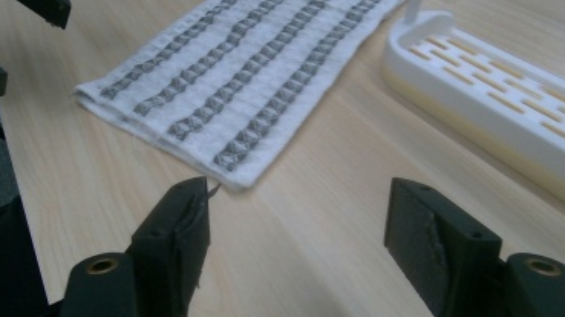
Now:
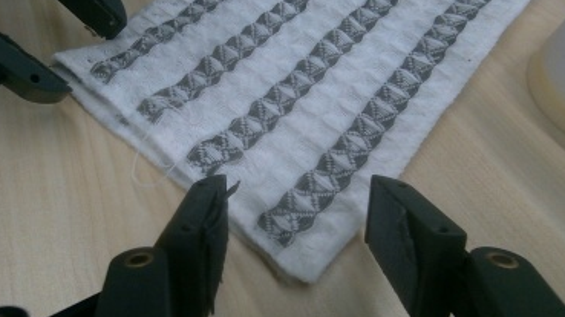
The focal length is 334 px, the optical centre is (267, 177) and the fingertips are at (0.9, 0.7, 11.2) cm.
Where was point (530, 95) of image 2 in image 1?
[380, 78]
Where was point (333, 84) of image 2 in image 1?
[256, 84]
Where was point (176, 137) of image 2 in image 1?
[160, 121]
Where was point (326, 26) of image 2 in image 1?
[252, 52]
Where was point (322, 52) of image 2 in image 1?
[249, 67]
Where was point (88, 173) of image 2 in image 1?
[103, 152]
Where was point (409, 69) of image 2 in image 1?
[304, 70]
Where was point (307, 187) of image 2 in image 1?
[242, 138]
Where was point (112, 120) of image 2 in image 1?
[117, 120]
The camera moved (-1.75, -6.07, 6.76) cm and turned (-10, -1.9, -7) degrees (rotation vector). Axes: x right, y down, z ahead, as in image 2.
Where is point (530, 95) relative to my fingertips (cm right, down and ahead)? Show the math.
In image 1: (380, 78)
Lens distortion: small
With the camera's turn undone = (380, 78) rotated by (10, 1.9, 7) degrees = (417, 26)
Disparity in x = 417 - 530 = -113 px
Pixels from centre = 417 - 267 = 150 px
Depth = (focal length * move right - pixels from centre * move ahead) / disparity = (334 * (-1.75) - 150 * 6.76) / (-113) = (-584.5 - 1014) / (-113) = -1598.5 / (-113) = 14.1 cm
Right of the camera = (x - centre x) * depth / focal length = (530 - 267) * 14.1 / 334 = 11.1 cm
Down from the camera = (y - centre y) * depth / focal length = (95 - 177) * 14.1 / 334 = -3.5 cm
Offset = (right, down, depth) - fingertips = (11.1, -3.5, 14.1) - (0.9, 0.7, 11.2) = (10.2, -4.2, 2.9) cm
Is that point where the fingertips would close? no
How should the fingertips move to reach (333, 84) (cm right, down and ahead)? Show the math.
In image 1: (256, 84)
Lens distortion: small
With the camera's turn undone = (256, 84) rotated by (10, 1.9, 7) degrees = (283, 17)
Disparity in y = 17 - 84 = -67 px
Pixels from centre = 17 - 177 = -160 px
Depth = (focal length * move down - pixels from centre * move ahead) / disparity = (334 * (-6.07) - (-160) * 6.76) / (-67) = (-2027.38 - (-1081.6)) / (-67) = -945.78 / (-67) = 14.1 cm
Right of the camera = (x - centre x) * depth / focal length = (333 - 267) * 14.1 / 334 = 2.8 cm
Down from the camera = (y - centre y) * depth / focal length = (84 - 177) * 14.1 / 334 = -3.9 cm
Offset = (right, down, depth) - fingertips = (2.8, -3.9, 14.1) - (0.9, 0.7, 11.2) = (1.9, -4.6, 2.9) cm
Is that point where the fingertips would close? no
